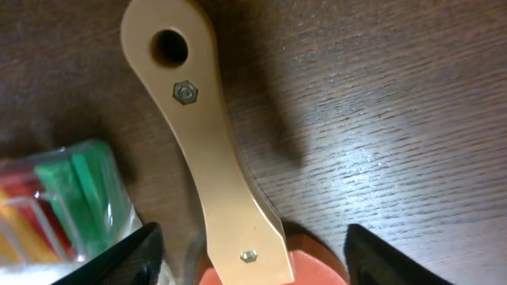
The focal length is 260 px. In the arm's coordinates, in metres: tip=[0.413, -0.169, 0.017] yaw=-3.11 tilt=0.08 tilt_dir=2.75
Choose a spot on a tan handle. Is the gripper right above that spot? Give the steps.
Tan handle: pixel (243, 225)
Spot straight below the gripper: (249, 219)
Error right in the image ≈ -0.003 m
Error up in the image ≈ -0.003 m
Image right, in the arm's axes = (cos(yaw), sin(yaw)) = (cos(-3.11), sin(-3.11)) = (-1.000, -0.032)
Image up, in the arm's axes = (-sin(yaw), cos(yaw)) = (0.032, -1.000)
Move = error right × image right + error up × image up = -0.003 × (-1.000, -0.032) + (-0.003) × (0.032, -1.000) = (0.003, 0.003) m
New position = tip + move = (0.413, -0.169) + (0.003, 0.003) = (0.416, -0.166) m
Distance to move = √(0.003² + 0.003²) = 0.004 m
Lined up (within 0.02 m)? 0.004 < 0.02, so yes
